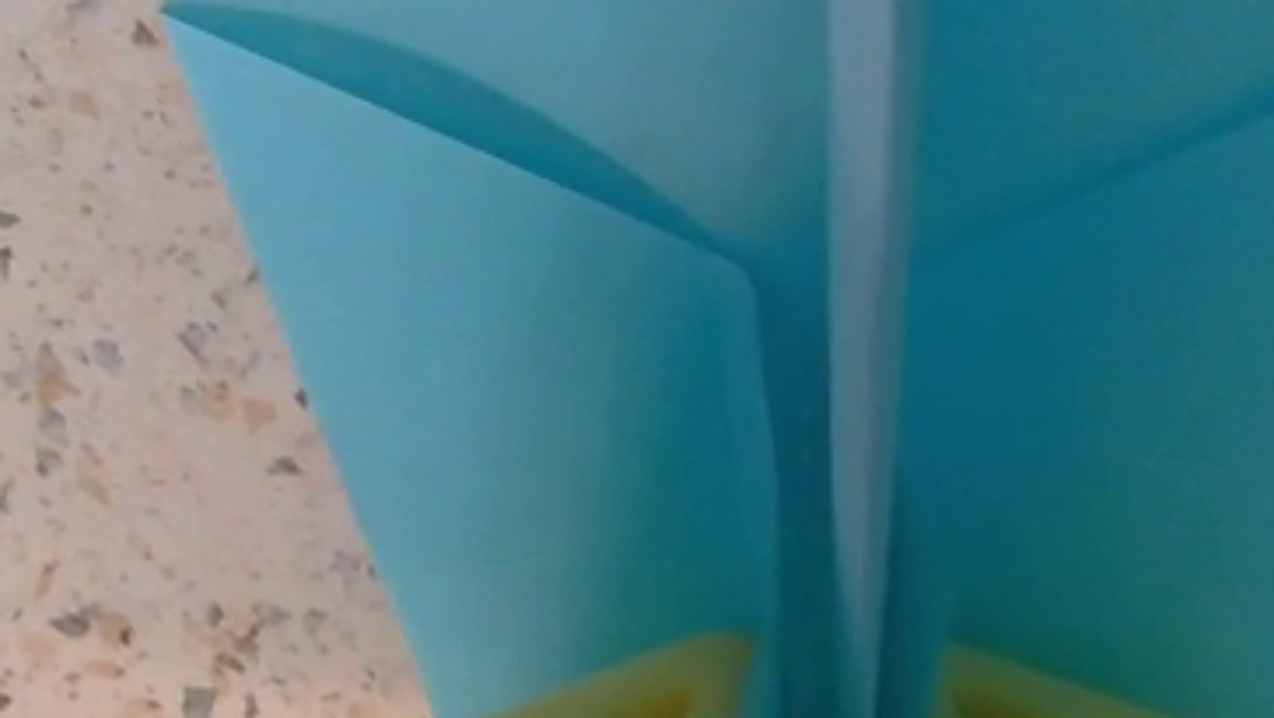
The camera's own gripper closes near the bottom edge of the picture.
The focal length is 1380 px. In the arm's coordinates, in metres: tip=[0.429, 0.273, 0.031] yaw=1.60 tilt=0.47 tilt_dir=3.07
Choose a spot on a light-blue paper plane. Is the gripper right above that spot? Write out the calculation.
Light-blue paper plane: at (1181, 40)
Spot straight below the gripper: (815, 669)
Offset right in the picture ~ 0.026 m
Offset up in the picture ~ 0.045 m
Picture right, in the arm's axes = (cos(yaw), sin(yaw)) = (cos(1.60), sin(1.60)) = (-0.029, 1.000)
Picture up, in the arm's axes = (-sin(yaw), cos(yaw)) = (-1.000, -0.029)
Move = offset right * picture right + offset up * picture up = 0.026 * (-0.029, 1.000) + 0.045 * (-1.000, -0.029) = (-0.046, 0.025) m
Target = tip + move = (0.429, 0.273) + (-0.046, 0.025) = (0.383, 0.298) m
Length of the move = sqrt((-0.046)**2 + 0.025**2) = 0.052 m
Lined up (within 0.02 m)? 0.052 >= 0.02, so no
